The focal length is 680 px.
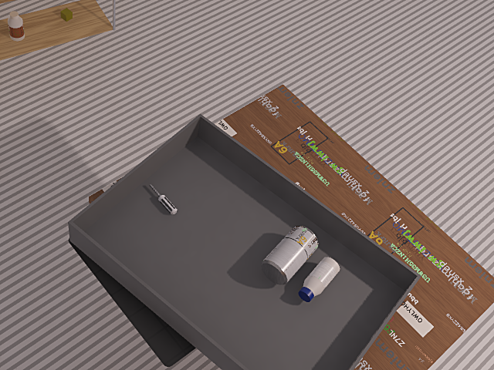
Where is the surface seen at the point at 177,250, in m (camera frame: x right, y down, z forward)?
(-0.144, 0.136, 1.414)

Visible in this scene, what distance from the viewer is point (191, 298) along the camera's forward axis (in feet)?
4.450

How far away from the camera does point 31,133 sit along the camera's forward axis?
2.294m

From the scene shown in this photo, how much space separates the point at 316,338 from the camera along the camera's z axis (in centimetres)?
135.3

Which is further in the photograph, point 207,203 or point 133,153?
point 133,153

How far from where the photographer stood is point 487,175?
8.279ft

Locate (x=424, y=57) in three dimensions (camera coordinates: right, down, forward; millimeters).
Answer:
(746, -536, 2840)

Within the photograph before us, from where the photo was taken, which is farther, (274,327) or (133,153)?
(133,153)

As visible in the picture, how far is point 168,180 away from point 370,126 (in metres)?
1.257

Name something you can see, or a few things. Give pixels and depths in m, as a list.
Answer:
- screwdriver [165,202]: 1.456 m

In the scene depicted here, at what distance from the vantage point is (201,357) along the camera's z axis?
194.9 centimetres

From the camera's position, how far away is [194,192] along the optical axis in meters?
1.502

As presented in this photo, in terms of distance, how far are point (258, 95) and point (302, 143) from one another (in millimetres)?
962

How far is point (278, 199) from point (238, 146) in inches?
5.93

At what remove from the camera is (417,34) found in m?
2.917

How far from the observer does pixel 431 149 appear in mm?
2553

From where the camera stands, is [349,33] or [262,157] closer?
[262,157]

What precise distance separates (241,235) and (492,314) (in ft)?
3.708
